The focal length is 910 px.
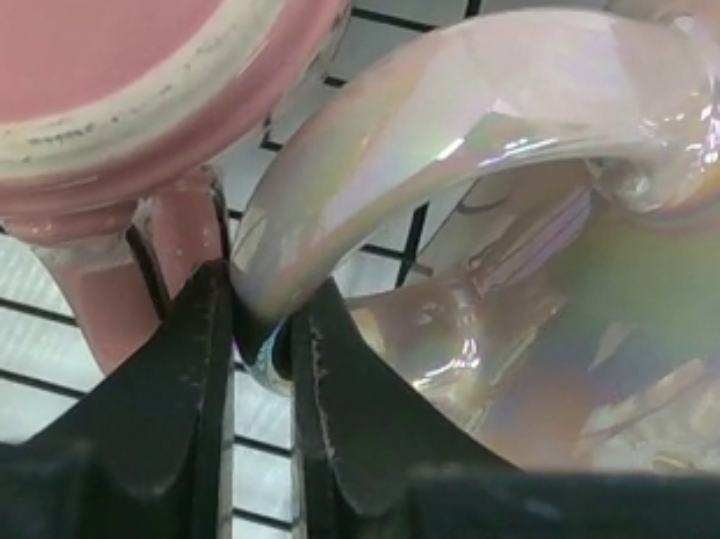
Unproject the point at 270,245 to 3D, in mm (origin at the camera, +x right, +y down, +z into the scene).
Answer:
(-11, -3, 114)

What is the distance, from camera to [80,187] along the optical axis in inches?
3.96

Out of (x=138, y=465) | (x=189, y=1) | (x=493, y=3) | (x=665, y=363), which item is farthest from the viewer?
(x=493, y=3)

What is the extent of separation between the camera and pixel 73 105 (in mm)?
96

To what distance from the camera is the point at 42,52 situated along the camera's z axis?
0.096 meters

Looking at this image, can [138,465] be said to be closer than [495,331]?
Yes

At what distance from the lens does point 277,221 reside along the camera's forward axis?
11.2 cm

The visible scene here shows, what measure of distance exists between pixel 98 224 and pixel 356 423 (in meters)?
0.045

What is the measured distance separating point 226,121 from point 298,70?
0.010 metres

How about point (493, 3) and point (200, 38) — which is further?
point (493, 3)

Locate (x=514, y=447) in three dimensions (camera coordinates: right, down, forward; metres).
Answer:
(0.025, 0.029, 0.156)

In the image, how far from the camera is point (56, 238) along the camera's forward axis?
0.368 ft

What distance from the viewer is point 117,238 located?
0.117 meters

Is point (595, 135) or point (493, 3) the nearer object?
point (595, 135)

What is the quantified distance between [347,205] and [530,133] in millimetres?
22

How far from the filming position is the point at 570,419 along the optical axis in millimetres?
148

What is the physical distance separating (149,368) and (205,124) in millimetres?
27

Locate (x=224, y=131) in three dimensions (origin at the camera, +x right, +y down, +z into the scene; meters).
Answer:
(-0.015, -0.016, 0.100)

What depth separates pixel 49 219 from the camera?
0.356ft

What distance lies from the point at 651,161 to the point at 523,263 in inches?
1.46

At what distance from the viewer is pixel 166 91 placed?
9.6cm

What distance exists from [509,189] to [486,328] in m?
0.025

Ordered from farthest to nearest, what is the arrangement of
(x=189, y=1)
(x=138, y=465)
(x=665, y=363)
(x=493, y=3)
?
(x=493, y=3)
(x=665, y=363)
(x=189, y=1)
(x=138, y=465)
